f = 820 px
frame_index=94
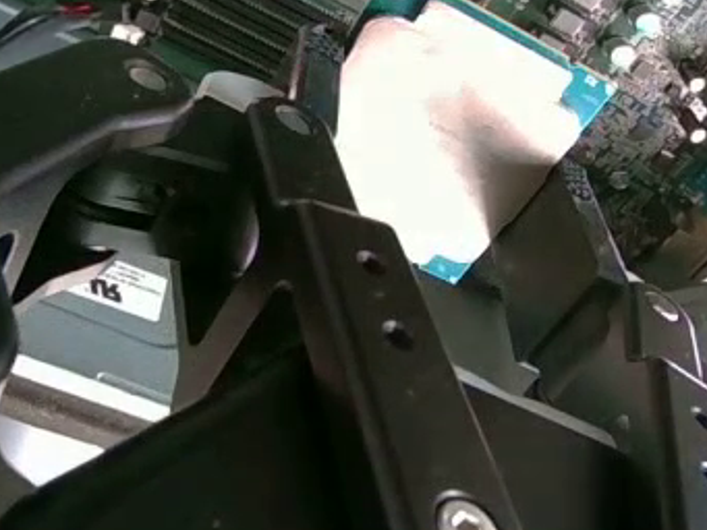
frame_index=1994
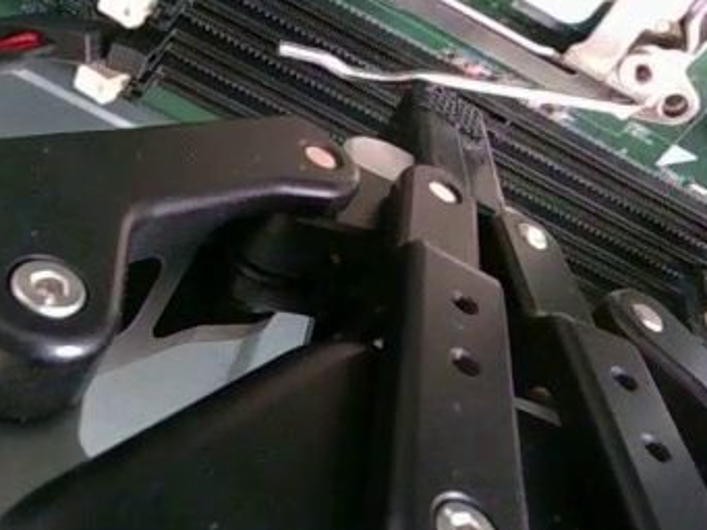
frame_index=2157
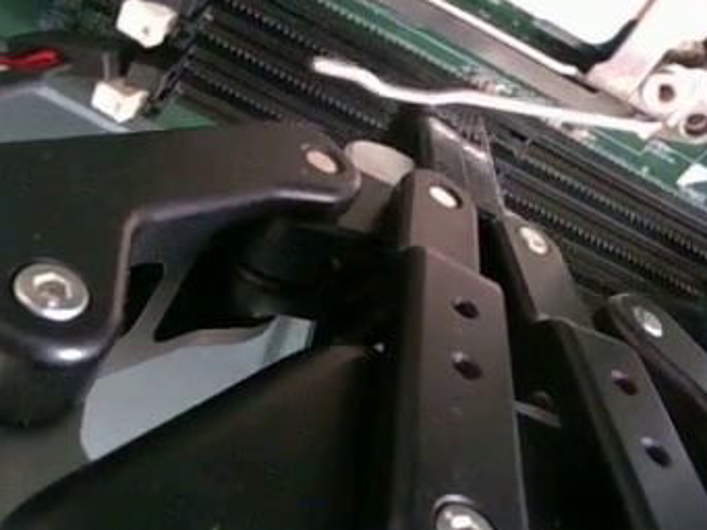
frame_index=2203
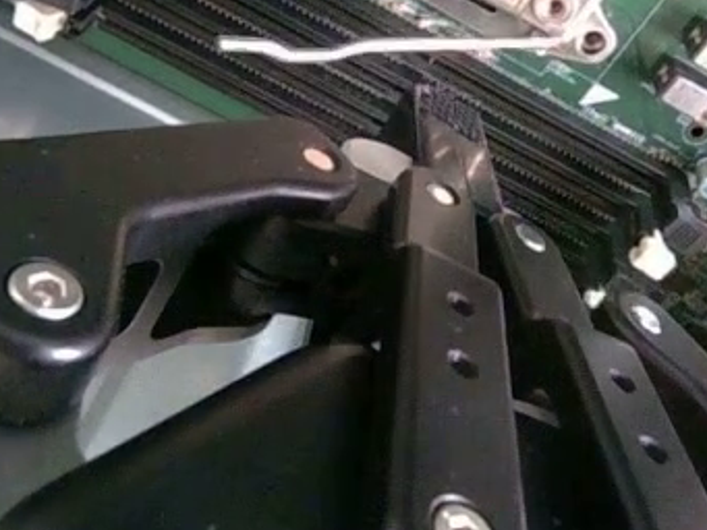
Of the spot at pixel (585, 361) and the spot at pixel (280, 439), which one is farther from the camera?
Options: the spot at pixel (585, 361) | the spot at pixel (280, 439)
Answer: the spot at pixel (585, 361)
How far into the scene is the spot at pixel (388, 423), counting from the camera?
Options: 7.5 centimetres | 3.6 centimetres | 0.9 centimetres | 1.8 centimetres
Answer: 7.5 centimetres
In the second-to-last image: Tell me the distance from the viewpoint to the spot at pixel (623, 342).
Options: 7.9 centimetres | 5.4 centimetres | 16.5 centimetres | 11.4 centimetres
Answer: 11.4 centimetres
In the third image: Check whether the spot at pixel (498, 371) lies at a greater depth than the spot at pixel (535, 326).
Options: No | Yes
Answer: No
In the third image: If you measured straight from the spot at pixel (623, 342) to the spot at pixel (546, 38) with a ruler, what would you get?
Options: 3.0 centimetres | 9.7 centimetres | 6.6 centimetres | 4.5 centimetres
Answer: 6.6 centimetres
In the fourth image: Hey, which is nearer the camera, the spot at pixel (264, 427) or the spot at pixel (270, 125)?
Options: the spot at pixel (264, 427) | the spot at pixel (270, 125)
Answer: the spot at pixel (264, 427)
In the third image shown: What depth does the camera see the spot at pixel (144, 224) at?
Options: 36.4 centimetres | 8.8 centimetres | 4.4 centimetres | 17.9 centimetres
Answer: 8.8 centimetres
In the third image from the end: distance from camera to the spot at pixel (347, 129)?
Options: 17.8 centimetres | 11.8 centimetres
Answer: 17.8 centimetres
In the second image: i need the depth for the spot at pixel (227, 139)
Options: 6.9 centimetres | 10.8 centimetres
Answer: 10.8 centimetres
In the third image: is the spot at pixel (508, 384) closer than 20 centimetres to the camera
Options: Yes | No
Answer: Yes
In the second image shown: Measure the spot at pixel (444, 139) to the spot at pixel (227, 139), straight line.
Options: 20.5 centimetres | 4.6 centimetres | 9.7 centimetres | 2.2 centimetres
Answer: 4.6 centimetres
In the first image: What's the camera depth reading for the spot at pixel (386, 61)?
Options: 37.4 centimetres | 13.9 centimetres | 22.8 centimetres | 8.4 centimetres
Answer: 13.9 centimetres
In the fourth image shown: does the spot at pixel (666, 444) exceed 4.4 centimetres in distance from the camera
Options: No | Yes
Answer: Yes
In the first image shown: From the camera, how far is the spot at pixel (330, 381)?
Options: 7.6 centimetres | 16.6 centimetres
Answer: 7.6 centimetres
